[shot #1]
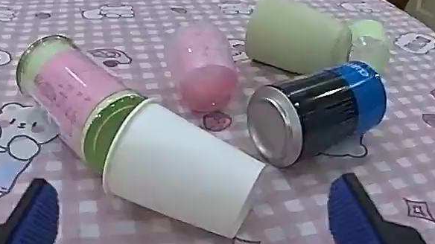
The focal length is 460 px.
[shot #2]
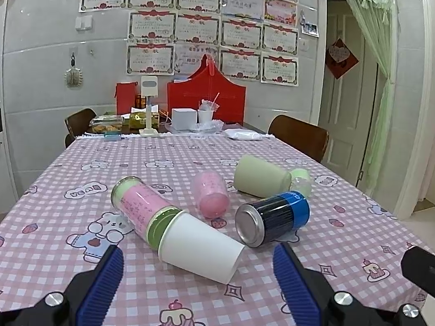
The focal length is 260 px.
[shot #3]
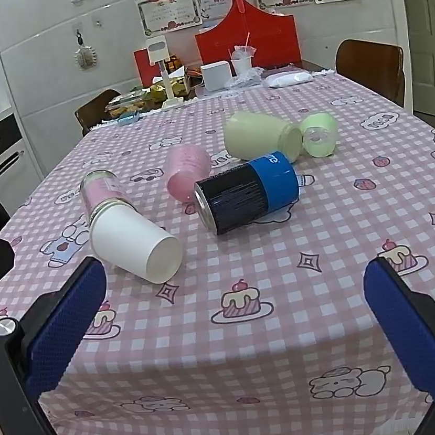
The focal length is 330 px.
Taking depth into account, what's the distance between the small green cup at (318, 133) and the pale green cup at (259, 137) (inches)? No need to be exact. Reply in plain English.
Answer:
Roughly 4 in.
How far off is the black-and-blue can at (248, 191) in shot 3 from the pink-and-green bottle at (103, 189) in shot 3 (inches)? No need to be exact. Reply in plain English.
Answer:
That's roughly 8 in.
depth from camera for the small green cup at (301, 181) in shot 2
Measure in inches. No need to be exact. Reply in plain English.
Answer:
Somewhere near 20 in.
